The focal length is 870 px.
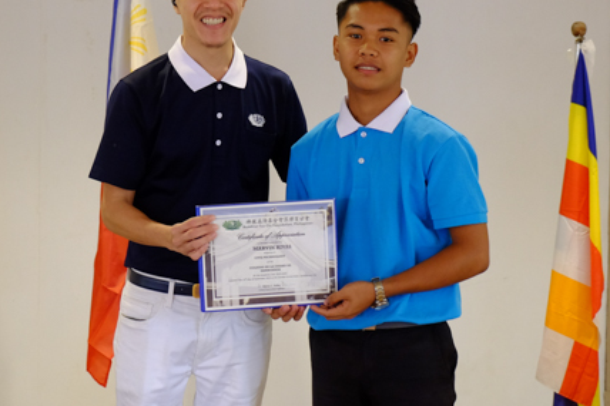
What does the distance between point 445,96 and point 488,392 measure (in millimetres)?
1480

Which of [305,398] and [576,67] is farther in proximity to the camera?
[305,398]

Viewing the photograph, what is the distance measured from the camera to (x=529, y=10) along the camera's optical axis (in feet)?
14.0

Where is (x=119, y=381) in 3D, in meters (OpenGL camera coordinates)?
(-0.48, -0.46, -2.27)

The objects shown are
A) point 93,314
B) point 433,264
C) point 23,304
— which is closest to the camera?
point 433,264

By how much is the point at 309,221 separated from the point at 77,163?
2.43 metres

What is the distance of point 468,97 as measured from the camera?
14.0ft

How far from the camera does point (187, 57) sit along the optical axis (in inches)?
89.3

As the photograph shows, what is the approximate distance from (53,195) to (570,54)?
259 cm

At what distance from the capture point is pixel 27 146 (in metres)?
4.11

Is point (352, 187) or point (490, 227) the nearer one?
point (352, 187)

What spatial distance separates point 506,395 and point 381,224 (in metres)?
2.63

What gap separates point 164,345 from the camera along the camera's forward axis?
7.27 ft

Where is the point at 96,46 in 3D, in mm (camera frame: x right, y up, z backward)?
(-983, 738, -4117)

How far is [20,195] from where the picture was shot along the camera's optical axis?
13.5 ft

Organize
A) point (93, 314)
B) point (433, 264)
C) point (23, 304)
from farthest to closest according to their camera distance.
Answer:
1. point (23, 304)
2. point (93, 314)
3. point (433, 264)

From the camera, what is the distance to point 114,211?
86.9 inches

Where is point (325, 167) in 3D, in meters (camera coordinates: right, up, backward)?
(0.05, 0.09, -2.09)

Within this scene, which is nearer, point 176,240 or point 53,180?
point 176,240

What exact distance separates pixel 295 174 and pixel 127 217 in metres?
0.43

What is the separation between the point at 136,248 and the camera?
230cm

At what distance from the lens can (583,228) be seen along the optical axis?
11.6 feet

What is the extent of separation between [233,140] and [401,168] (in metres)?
0.49
